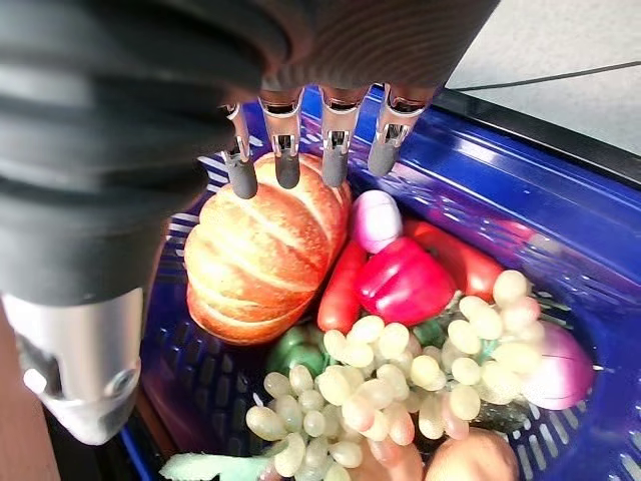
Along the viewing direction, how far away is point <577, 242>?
16.3 cm.
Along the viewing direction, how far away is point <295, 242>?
25.6 cm.
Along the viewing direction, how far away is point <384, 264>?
27.0 cm.
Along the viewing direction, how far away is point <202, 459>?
20.2 cm.
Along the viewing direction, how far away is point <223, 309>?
26.8 cm.
